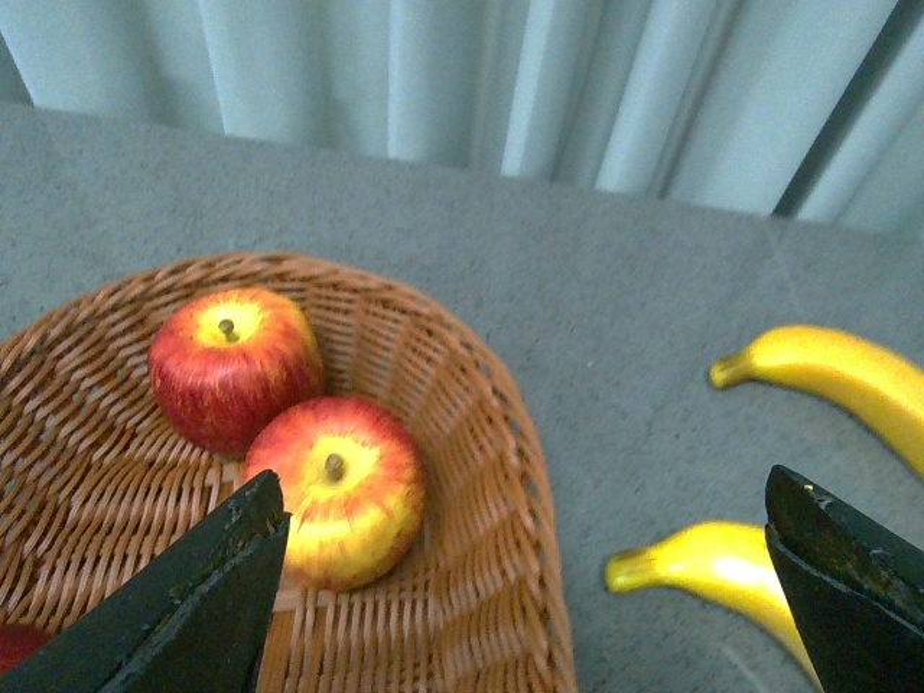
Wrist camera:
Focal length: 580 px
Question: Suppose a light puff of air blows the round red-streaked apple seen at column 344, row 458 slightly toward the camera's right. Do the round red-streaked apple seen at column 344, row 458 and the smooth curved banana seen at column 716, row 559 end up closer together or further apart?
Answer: closer together

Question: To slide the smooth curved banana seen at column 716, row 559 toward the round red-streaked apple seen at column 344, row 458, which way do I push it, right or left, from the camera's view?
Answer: left

